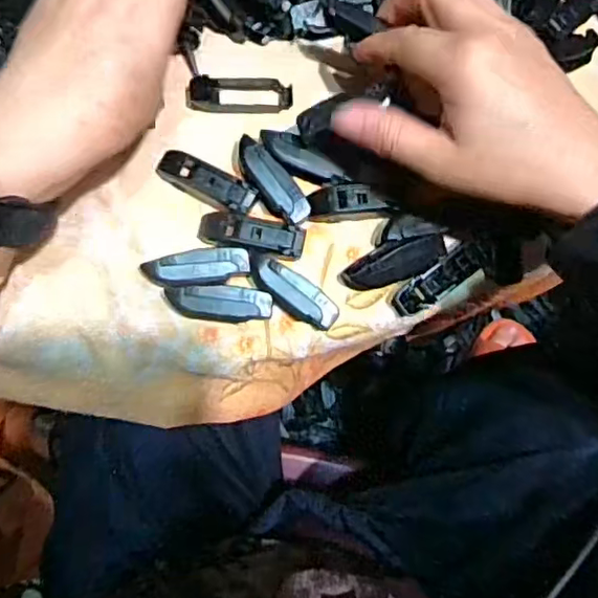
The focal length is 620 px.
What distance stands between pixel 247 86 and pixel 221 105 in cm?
1.8

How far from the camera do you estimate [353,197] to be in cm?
33.7

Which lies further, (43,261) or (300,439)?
(300,439)

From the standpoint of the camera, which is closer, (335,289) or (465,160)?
(465,160)

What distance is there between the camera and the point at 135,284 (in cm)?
32.6

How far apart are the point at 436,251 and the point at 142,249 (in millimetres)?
158

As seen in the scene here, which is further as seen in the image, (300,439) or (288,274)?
(300,439)

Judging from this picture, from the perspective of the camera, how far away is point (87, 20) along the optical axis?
25.8 cm

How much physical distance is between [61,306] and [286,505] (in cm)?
24.1

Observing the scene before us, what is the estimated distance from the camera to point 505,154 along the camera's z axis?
0.879ft

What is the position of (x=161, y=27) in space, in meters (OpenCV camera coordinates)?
(-0.060, -0.118, 0.269)

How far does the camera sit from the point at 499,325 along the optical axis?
838 mm

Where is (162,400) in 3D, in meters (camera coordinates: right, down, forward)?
(-0.076, 0.057, 0.345)

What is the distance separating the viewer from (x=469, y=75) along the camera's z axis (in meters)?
0.26

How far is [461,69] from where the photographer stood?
26.4 centimetres

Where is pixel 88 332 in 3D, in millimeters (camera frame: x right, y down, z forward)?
(-110, 18, 323)

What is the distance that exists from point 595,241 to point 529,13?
0.20 m

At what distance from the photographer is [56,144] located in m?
0.26

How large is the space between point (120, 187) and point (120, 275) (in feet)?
0.16

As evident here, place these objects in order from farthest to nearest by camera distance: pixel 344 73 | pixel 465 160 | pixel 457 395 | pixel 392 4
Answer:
pixel 457 395 > pixel 344 73 > pixel 392 4 > pixel 465 160

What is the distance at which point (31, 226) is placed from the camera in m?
0.27

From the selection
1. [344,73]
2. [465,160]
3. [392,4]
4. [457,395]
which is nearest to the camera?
[465,160]

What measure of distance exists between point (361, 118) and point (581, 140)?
96mm
